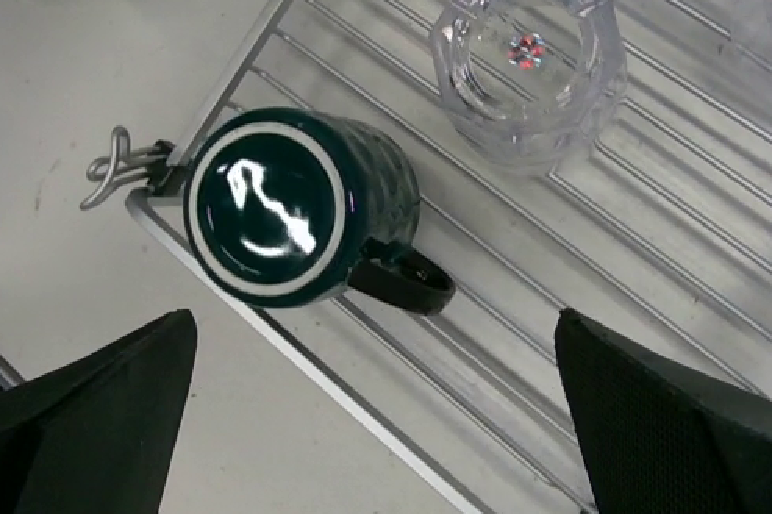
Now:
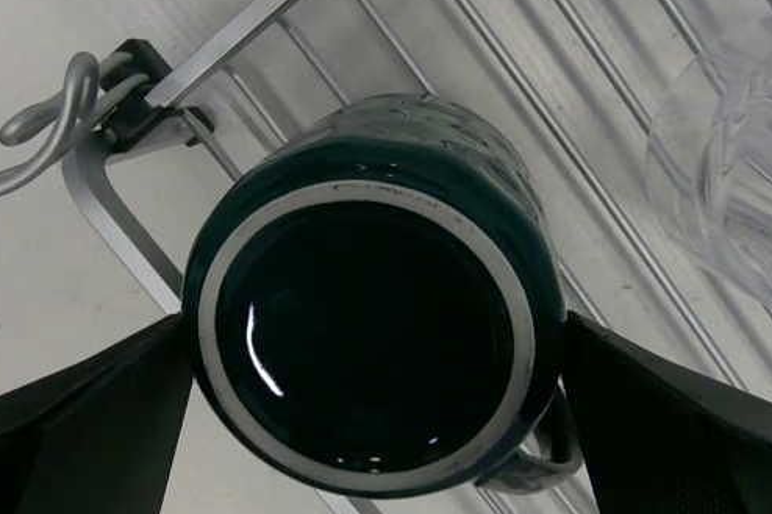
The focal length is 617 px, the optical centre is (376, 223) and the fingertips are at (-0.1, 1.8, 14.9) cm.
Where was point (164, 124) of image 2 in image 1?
[177, 175]
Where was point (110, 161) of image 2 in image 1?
[152, 200]
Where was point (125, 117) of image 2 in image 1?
[157, 176]
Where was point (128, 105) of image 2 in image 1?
[157, 168]
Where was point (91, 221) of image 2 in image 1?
[146, 229]
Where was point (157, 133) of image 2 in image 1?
[175, 182]
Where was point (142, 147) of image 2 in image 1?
[170, 192]
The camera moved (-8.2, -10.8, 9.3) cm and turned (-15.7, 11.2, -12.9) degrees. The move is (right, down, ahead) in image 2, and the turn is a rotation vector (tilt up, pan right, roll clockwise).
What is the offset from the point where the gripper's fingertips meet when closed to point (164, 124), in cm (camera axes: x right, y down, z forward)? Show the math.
Same point in image 1: (177, 175)
Lens distortion: small
Corrected for the turn = (177, 175) rotated by (15.7, -11.2, 12.9) degrees = (52, -83)
Parallax in y = -83 - 124 = -207 px
Pixels from centre = -83 - 223 = -306 px
Depth = (focal length * move down - pixels from centre * move ahead) / parallax = (617 * (-10.8) - (-306) * 9.3) / (-207) = (-6663.6 - (-2845.8)) / (-207) = -3817.8 / (-207) = 18.4 cm
Right of the camera = (x - centre x) * depth / focal length = (164 - 376) * 18.4 / 617 = -6.3 cm
Down from the camera = (y - centre y) * depth / focal length = (124 - 223) * 18.4 / 617 = -3.0 cm
Offset = (right, down, depth) - fingertips = (-6.3, -3.0, 18.4) - (-0.1, 1.8, 14.9) = (-6.2, -4.8, 3.5) cm
Between the fingers? no
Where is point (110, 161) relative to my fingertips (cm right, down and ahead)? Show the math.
Same point in image 1: (152, 200)
Lens distortion: small
Corrected for the turn = (152, 200) rotated by (15.7, -11.2, 12.9) degrees = (17, -61)
Parallax in y = -61 - 161 = -222 px
Pixels from centre = -61 - 223 = -284 px
Depth = (focal length * move down - pixels from centre * move ahead) / parallax = (617 * (-10.8) - (-284) * 9.3) / (-222) = (-6663.6 - (-2641.2)) / (-222) = -4022.4 / (-222) = 18.1 cm
Right of the camera = (x - centre x) * depth / focal length = (110 - 376) * 18.1 / 617 = -7.8 cm
Down from the camera = (y - centre y) * depth / focal length = (161 - 223) * 18.1 / 617 = -1.8 cm
Offset = (right, down, depth) - fingertips = (-7.8, -1.8, 18.1) - (-0.1, 1.8, 14.9) = (-7.7, -3.6, 3.2) cm
Between the fingers? no
